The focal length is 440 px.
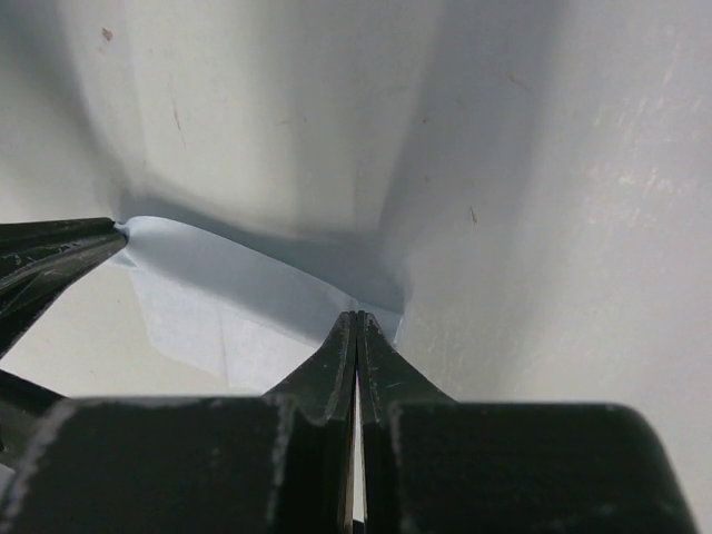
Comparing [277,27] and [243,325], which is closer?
[277,27]

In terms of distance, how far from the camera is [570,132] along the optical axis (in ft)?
0.391

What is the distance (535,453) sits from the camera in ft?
0.104

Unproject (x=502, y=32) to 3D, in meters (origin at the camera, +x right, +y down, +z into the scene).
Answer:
(0.037, -0.062, 0.113)

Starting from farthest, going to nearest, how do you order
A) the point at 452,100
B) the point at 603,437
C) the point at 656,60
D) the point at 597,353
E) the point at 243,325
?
the point at 243,325 → the point at 597,353 → the point at 452,100 → the point at 656,60 → the point at 603,437

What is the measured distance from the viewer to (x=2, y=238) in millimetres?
142

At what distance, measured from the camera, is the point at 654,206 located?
0.121 metres

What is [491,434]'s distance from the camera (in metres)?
0.033

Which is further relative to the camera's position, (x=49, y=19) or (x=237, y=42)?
(x=49, y=19)

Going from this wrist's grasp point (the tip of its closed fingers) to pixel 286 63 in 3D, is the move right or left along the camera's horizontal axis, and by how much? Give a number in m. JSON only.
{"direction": "left", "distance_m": 0.022}

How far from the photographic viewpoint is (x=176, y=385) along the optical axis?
10.08 inches

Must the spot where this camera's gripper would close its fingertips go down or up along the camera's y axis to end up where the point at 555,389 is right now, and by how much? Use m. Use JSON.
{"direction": "down", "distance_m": 0.029}

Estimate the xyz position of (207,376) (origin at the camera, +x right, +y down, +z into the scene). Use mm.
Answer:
(-85, 59, 240)

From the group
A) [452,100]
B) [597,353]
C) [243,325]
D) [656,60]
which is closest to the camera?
[656,60]

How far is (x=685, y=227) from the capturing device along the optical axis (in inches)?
4.76

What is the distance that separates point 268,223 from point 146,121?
0.201ft

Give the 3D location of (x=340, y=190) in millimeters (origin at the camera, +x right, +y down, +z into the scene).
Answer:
(-7, -28, 153)

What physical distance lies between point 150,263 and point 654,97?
0.187 m

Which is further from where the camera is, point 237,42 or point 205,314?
point 205,314

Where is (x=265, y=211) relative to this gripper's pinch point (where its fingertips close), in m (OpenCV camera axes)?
(-0.036, -0.039, 0.019)

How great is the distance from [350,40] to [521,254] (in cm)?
8.4

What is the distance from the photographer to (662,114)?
0.360 ft

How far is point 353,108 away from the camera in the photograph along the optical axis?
13.7 centimetres

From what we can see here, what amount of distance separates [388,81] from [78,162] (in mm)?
148

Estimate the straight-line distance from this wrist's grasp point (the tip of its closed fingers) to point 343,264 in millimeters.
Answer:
28

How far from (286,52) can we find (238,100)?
0.025 meters

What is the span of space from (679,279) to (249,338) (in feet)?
0.562
